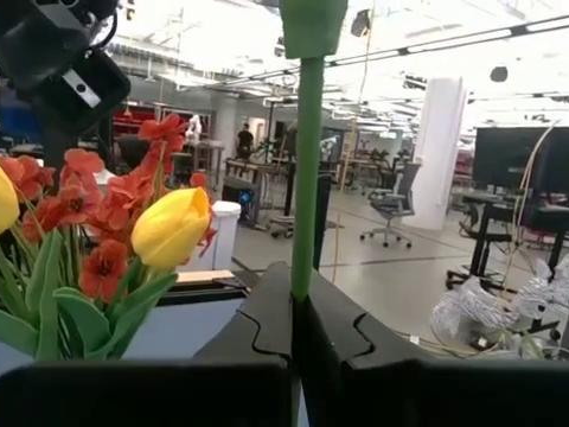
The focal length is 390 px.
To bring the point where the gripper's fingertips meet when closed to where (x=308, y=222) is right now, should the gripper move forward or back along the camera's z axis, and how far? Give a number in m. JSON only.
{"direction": "back", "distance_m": 0.022}

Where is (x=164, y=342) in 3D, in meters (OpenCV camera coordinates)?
(-0.201, 0.214, 0.621)

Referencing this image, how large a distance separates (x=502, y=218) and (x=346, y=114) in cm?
274.3

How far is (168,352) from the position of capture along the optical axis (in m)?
0.59

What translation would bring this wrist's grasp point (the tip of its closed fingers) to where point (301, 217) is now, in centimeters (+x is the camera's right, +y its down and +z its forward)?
(0.2, -1.8, -2.2)

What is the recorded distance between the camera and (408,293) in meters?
3.47

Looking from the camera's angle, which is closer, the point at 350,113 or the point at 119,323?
the point at 119,323

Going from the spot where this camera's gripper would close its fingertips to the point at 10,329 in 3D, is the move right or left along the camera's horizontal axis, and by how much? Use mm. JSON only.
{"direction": "left", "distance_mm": 157}

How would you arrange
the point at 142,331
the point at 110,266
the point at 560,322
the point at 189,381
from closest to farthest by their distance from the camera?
the point at 189,381 < the point at 110,266 < the point at 142,331 < the point at 560,322

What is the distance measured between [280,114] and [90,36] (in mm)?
5153

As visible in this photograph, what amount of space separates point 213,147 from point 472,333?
3779mm

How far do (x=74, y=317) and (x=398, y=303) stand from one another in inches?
129.78

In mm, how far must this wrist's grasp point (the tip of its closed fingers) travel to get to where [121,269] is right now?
153

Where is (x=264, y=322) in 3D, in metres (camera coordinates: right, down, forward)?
(-0.004, 0.020, 0.070)

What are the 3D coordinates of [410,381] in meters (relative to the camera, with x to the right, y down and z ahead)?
(0.013, 0.018, 0.041)

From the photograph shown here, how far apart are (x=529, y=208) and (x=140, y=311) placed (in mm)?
2794

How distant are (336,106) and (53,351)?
508.3 cm

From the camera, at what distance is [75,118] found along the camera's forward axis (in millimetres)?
267

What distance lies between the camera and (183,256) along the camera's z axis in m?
0.20

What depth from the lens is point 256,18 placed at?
4889mm

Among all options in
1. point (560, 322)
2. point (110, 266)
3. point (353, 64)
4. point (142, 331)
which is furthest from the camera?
point (353, 64)

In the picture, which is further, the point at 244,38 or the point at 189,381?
the point at 244,38

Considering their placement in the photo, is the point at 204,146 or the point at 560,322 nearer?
the point at 560,322

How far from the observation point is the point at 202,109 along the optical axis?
5.15m

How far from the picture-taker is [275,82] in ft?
17.07

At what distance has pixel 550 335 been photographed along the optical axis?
2552 mm

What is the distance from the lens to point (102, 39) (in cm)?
26.8
